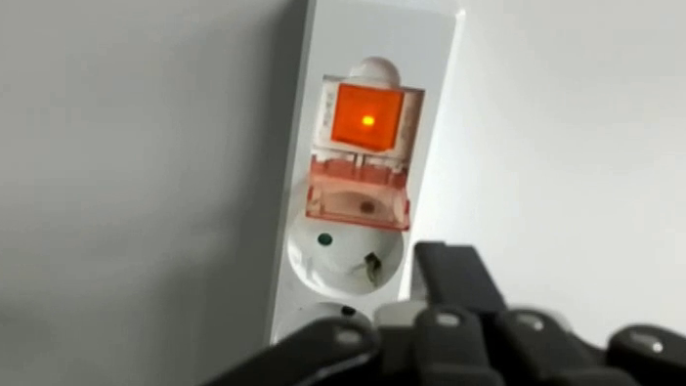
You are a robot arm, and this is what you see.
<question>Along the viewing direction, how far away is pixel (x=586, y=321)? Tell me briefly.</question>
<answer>Approximately 30.4 centimetres.</answer>
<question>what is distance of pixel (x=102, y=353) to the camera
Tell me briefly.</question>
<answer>Its depth is about 31.0 centimetres.</answer>
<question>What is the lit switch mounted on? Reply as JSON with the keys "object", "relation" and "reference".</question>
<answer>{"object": "lit switch", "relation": "on", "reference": "white power strip"}</answer>
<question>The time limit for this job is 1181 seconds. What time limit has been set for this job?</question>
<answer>The time limit for this job is 1181 seconds.</answer>
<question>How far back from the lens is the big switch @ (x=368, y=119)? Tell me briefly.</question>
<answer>I'd say 23.5 centimetres.</answer>
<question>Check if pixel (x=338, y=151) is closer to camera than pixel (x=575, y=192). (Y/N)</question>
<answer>Y.</answer>
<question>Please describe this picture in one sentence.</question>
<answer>A white power strip with a lit orange switch, a clear flip-up cover and round sockets lies on a pale surface, with black gripper parts at the bottom of the view.</answer>
